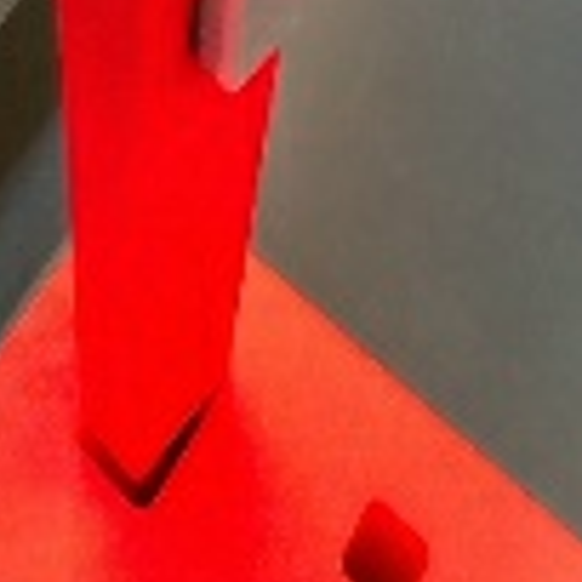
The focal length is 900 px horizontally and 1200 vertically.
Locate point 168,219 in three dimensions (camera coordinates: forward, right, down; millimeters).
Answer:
(172, -24, -10)

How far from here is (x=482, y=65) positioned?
37.3 cm

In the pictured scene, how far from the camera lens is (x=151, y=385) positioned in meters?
0.211

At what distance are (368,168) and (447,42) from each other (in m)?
0.060

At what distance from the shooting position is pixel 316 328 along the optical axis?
0.872 feet

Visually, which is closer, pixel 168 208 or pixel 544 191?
pixel 168 208

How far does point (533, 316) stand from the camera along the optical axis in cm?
33.4

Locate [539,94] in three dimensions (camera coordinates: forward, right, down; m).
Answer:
(0.371, 0.097, -0.059)

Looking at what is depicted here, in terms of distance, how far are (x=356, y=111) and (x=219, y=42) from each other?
0.745 feet

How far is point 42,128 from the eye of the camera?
1.107ft

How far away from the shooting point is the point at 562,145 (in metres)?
0.363

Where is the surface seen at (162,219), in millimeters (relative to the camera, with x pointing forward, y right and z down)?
(171, -25, -10)

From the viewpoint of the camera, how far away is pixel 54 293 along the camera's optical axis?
0.259 metres

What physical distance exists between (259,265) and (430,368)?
8.0 centimetres

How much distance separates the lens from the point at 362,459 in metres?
0.253

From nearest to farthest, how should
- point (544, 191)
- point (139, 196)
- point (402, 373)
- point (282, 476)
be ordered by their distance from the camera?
point (139, 196)
point (282, 476)
point (402, 373)
point (544, 191)

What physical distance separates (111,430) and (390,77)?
0.187 m

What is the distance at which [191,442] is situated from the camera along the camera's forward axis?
0.249 m

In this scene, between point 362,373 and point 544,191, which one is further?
point 544,191

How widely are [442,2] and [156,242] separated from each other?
0.243 meters

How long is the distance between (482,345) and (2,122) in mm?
179

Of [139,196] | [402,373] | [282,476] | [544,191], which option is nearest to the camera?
[139,196]

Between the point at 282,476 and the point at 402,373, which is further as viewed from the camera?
the point at 402,373
